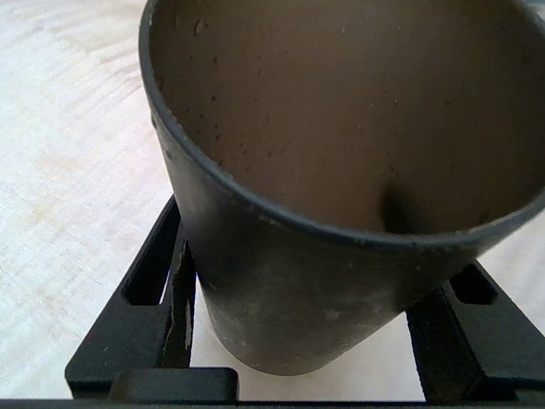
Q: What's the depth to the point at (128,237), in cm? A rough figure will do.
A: 18
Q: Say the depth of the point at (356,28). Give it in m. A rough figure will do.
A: 0.13
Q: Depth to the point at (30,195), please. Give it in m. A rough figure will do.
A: 0.19
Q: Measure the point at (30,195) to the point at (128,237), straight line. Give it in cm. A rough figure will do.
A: 6
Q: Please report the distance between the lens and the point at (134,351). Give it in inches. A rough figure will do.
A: 4
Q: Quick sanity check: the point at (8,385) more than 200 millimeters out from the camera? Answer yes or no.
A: no
